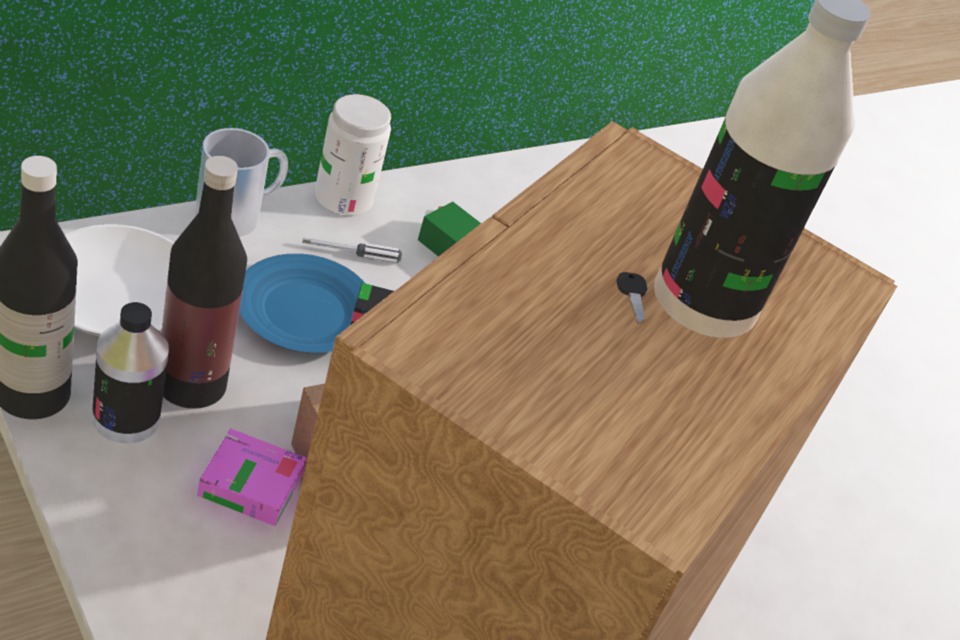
the point at <104, 231> depth value (cm): 162
the point at <854, 154> distance to camera (cm): 218
distance from the screwdriver near <362, 250> to the bottle near <129, 377> (cm): 42
